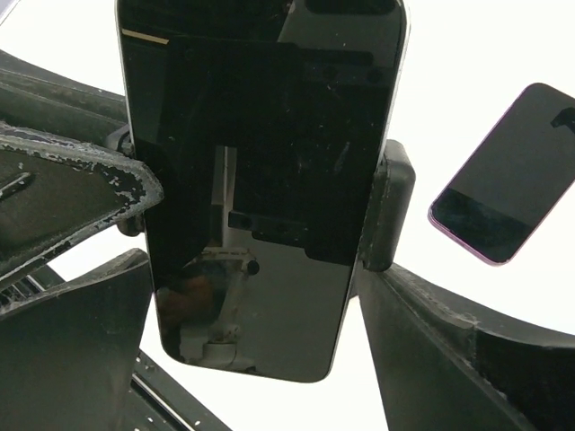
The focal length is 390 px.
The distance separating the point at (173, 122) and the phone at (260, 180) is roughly 28 millimeters.
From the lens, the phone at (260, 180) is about 109 millimeters away.
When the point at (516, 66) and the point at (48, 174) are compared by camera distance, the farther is the point at (516, 66).
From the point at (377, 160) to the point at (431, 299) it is 39 millimeters.
